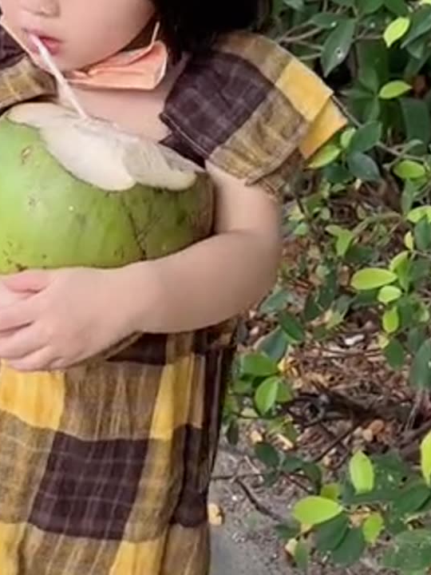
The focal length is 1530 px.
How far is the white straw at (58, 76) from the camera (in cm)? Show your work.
Opposite edges: (30, 35), (82, 119)
Real size ≈ 9.3 cm
Size in the image = sqrt((82 - 30)^2 + (119 - 35)^2) = 99 px
Distance from the camera = focal length * real size / size in the image = 1530 * 9.3 / 99 = 143.7 cm
